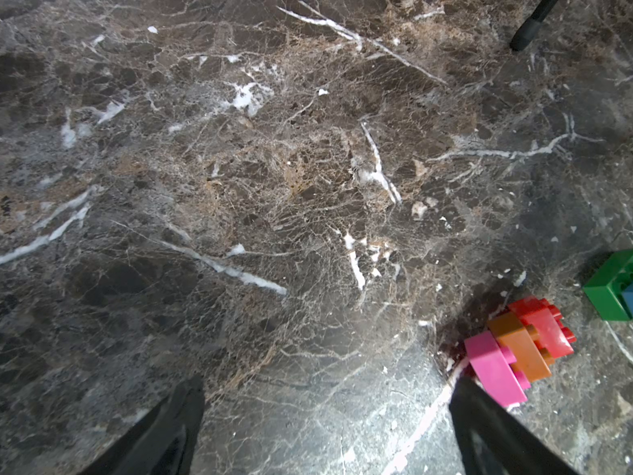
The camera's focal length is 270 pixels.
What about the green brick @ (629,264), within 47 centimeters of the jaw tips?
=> yes
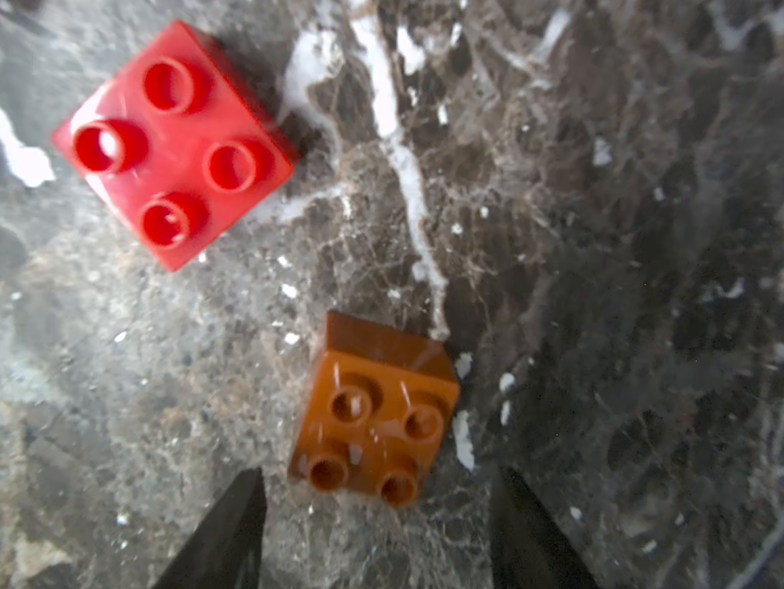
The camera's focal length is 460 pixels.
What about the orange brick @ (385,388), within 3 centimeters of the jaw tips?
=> yes
